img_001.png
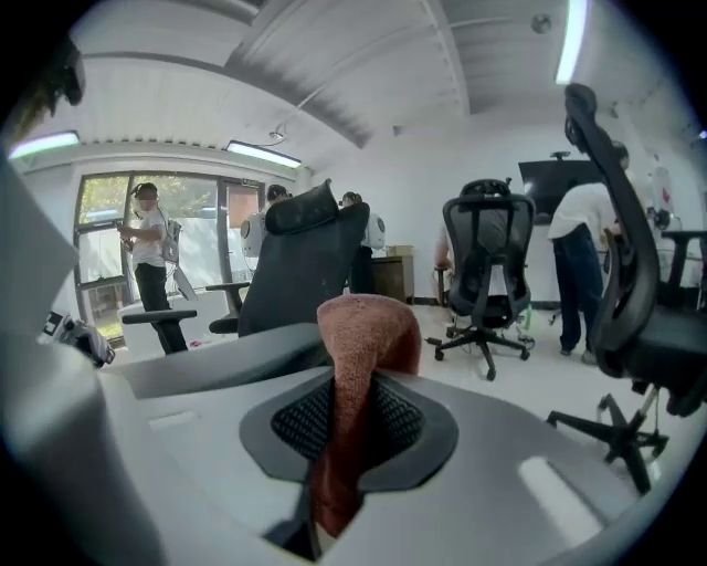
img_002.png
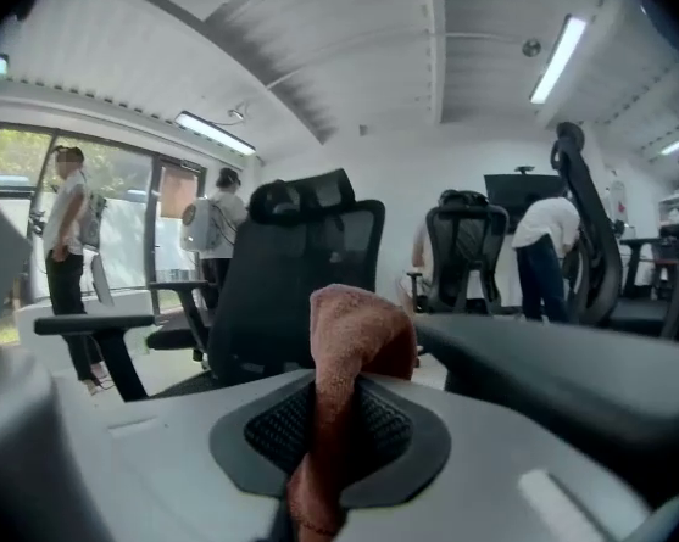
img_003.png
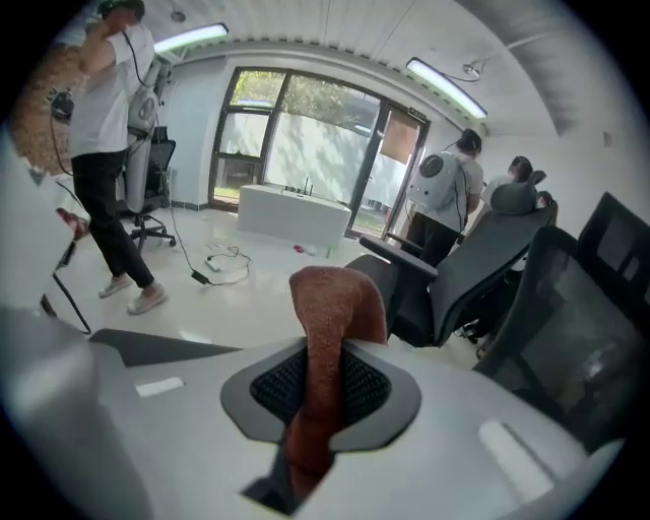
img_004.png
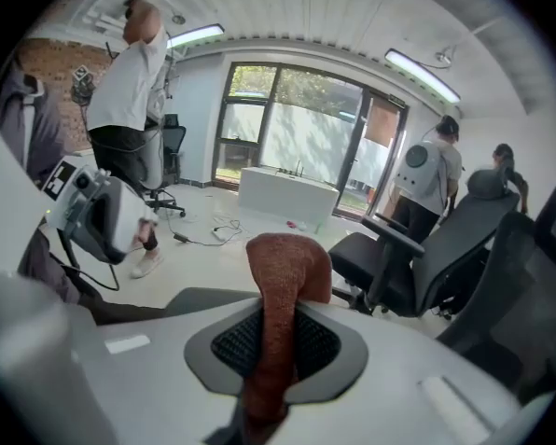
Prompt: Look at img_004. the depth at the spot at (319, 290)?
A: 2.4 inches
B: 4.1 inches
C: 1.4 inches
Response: B: 4.1 inches

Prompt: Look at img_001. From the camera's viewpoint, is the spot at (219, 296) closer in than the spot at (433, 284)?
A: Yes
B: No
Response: B: No

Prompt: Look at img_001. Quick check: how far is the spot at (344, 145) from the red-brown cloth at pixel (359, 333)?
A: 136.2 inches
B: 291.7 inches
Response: A: 136.2 inches

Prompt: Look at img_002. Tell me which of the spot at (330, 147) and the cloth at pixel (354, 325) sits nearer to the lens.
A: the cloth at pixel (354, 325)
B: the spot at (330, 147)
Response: A: the cloth at pixel (354, 325)

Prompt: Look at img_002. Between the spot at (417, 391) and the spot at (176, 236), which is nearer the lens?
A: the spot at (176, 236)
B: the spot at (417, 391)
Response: B: the spot at (417, 391)

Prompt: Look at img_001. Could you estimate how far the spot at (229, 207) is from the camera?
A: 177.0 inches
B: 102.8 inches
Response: B: 102.8 inches

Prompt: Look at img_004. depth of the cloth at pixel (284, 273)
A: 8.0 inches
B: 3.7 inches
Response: B: 3.7 inches

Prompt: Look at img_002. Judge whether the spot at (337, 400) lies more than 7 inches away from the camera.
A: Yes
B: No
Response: B: No

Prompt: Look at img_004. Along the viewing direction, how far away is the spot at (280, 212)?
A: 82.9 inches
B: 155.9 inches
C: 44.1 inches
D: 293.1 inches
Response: A: 82.9 inches

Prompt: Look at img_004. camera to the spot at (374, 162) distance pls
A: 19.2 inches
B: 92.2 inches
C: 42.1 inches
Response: B: 92.2 inches

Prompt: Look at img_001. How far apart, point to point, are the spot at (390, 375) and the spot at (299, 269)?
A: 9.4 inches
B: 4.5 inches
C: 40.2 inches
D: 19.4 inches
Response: D: 19.4 inches

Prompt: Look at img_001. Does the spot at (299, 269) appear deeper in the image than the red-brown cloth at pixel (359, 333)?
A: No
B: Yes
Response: B: Yes

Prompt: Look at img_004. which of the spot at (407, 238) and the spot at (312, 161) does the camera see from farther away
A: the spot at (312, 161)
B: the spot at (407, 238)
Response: A: the spot at (312, 161)

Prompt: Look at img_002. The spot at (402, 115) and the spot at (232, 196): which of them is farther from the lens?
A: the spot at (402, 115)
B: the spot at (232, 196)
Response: A: the spot at (402, 115)

